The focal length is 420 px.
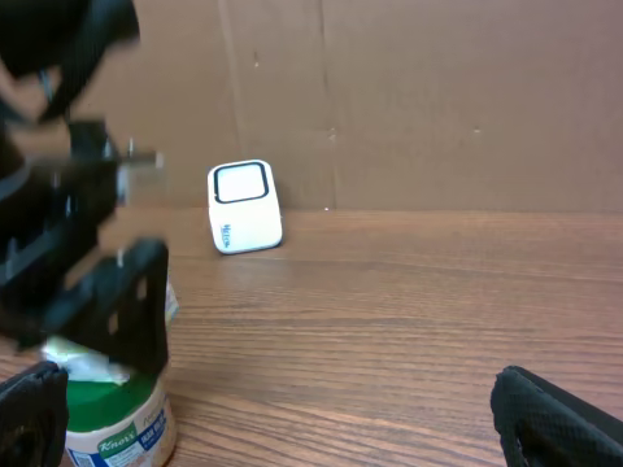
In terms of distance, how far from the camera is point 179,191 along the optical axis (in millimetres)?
725

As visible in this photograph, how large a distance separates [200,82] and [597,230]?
0.567 metres

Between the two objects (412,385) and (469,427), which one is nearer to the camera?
(469,427)

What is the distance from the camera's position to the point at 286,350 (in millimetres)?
373

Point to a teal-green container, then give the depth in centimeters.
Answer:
[121, 415], 24.3 centimeters

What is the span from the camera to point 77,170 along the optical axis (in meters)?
0.214

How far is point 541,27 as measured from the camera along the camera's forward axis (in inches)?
18.92

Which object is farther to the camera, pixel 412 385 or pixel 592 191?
pixel 592 191

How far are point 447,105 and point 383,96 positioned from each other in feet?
0.268

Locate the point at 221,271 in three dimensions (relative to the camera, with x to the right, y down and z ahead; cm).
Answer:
(-11.0, 4.7, 51.0)

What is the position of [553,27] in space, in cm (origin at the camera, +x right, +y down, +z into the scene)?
(27.0, -23.0, 47.8)

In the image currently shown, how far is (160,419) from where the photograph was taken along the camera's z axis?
0.270m

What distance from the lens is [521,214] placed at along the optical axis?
1.879ft

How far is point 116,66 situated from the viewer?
2.143 feet

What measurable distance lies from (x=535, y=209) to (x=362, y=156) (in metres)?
0.240

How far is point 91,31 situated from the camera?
0.164 metres

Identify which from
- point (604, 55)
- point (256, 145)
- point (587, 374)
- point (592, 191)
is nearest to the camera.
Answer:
point (587, 374)

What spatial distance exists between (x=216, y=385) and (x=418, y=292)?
218 mm
